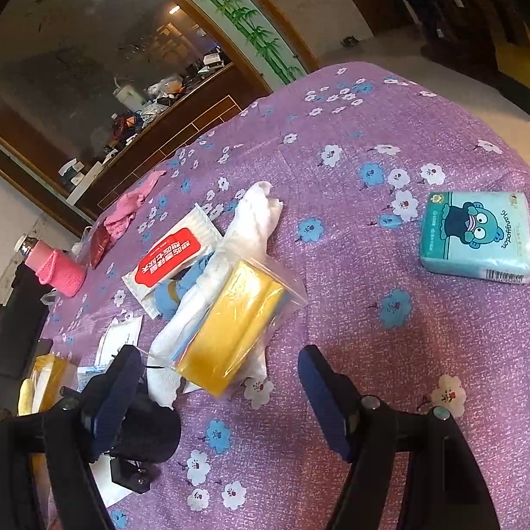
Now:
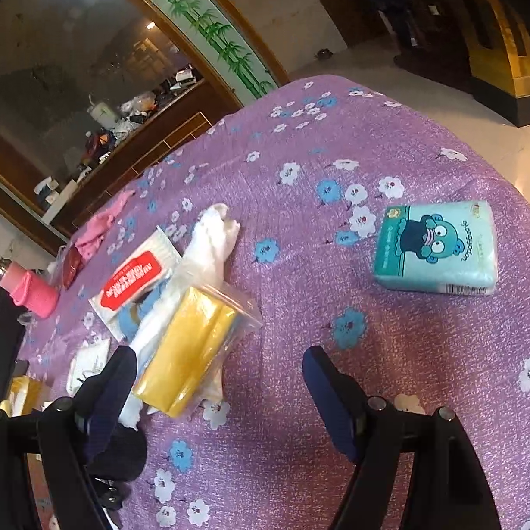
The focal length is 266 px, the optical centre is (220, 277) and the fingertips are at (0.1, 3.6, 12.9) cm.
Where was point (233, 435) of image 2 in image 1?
[276, 415]
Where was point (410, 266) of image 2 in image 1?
[454, 250]
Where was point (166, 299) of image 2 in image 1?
[210, 274]
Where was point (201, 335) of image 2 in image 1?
[247, 311]
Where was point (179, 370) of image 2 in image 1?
[223, 348]
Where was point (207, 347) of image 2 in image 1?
[254, 325]
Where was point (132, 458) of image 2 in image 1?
[162, 440]
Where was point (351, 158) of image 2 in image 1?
[392, 143]
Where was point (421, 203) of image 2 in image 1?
[462, 191]
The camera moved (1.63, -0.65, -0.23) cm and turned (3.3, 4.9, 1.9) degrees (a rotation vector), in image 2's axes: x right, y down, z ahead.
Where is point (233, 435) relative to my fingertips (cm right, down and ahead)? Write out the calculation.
In image 1: (276, 415)
Lens distortion: too large to triangulate
Depth ~ 14.0 cm
Right of the camera ~ 0.8 cm
Down from the camera ~ 9.6 cm
Offset = (right, down, depth) - fingertips = (0.8, 9.6, 14.0) - (0.1, 3.6, 12.9) = (0.7, 6.0, 1.1) cm
Is that point where the fingertips would close? no
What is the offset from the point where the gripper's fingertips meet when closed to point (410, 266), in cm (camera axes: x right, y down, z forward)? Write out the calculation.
In image 1: (454, 250)
Lens distortion: too large to triangulate
Depth ~ 11.3 cm
Right of the camera ~ 10.0 cm
Down from the camera ~ -0.6 cm
Offset = (right, down, depth) - fingertips = (10.0, -0.6, 11.3) - (0.1, 3.6, 12.9) = (9.9, -4.2, -1.6) cm
Is that point where the fingertips would close? no
